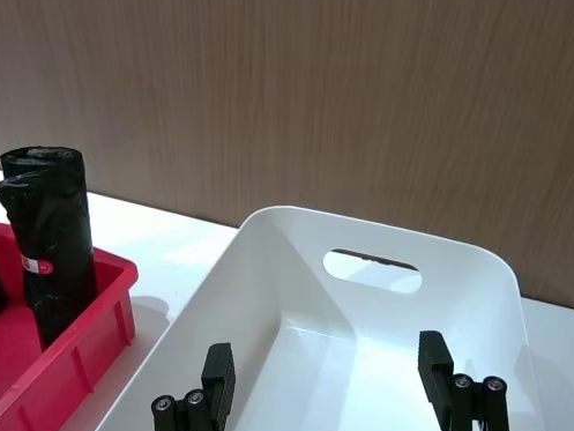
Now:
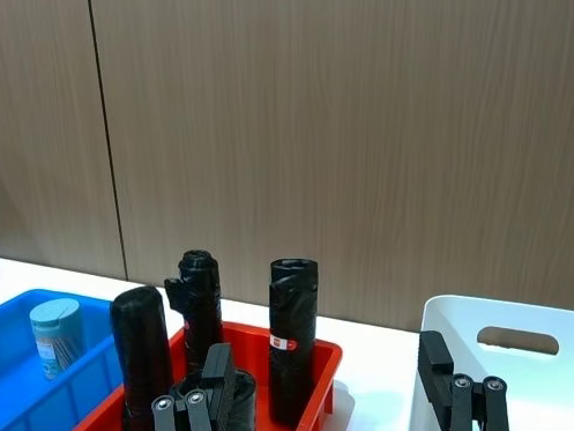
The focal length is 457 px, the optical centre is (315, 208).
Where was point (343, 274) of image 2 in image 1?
[195, 159]
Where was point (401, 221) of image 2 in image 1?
[260, 94]
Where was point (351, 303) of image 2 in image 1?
[208, 195]
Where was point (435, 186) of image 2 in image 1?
[302, 48]
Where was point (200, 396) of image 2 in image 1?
on the gripper
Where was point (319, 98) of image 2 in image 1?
out of view
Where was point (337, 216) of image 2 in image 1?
[180, 83]
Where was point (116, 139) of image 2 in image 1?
out of view
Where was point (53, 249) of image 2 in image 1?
out of view
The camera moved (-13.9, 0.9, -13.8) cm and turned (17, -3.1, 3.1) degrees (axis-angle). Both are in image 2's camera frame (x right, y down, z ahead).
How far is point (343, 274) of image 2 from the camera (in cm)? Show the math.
In image 1: (195, 159)
Lens distortion: small
Without the rotation = (195, 159) rotated by (-17, 3.1, -3.1) degrees = (221, 302)
Disparity in x = 221 − 343 = -122 px
Pixels from centre = 221 − 315 = -94 px
Depth = (focal length × move right − pixels from centre × move ahead) / disparity = (457 × (-13.9) − (-94) × (-13.8)) / (-122) = (-6352.3 − 1297.2) / (-122) = -7649.5 / (-122) = 62.7 cm
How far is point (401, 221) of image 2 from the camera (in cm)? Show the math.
In image 1: (260, 94)
Lens distortion: small
Without the rotation = (260, 94) rotated by (-17, 3.1, -3.1) degrees = (284, 234)
Disparity in x = 284 − 401 = -117 px
Pixels from centre = 284 − 315 = -31 px
Depth = (focal length × move right − pixels from centre × move ahead) / disparity = (457 × (-13.9) − (-31) × (-13.8)) / (-117) = (-6352.3 − 427.8) / (-117) = -6780.1 / (-117) = 57.9 cm
